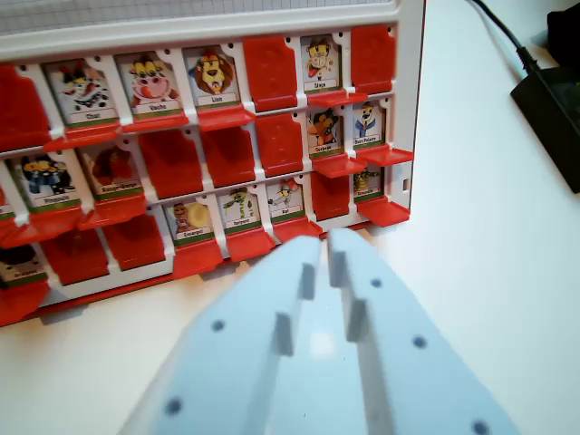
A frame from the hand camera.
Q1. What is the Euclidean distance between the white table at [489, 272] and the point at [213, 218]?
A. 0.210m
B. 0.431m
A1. A

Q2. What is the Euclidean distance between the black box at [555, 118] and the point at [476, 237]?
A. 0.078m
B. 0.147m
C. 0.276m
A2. B

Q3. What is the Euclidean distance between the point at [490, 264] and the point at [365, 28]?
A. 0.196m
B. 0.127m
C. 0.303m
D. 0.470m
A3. A

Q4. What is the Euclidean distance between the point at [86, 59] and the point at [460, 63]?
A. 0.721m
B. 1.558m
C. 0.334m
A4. C

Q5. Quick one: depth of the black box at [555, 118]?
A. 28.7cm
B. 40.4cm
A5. A

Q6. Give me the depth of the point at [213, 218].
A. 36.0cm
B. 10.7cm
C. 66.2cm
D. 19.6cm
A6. D

